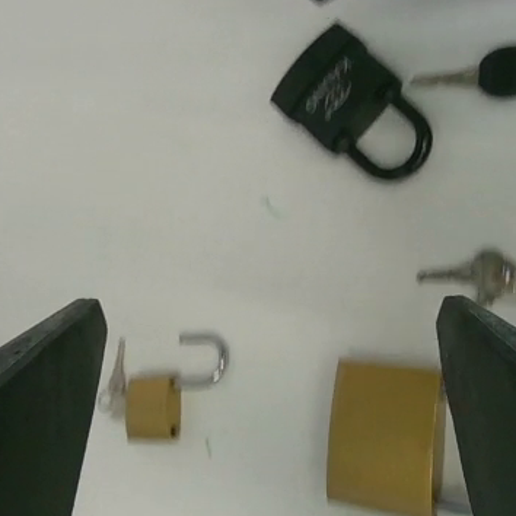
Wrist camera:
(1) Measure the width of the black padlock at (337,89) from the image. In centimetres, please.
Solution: Around 4.9 cm, I'd say.
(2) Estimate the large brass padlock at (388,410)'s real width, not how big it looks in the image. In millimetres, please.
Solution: Around 51 mm, I'd say.
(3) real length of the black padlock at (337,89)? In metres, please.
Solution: Somewhere around 0.086 m.
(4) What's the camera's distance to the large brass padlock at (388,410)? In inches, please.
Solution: 11.2 in from the camera.
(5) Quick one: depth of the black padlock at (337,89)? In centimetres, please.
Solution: Close to 32.0 cm.
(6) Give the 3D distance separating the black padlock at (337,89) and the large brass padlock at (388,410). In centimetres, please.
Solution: Roughly 15.8 cm.
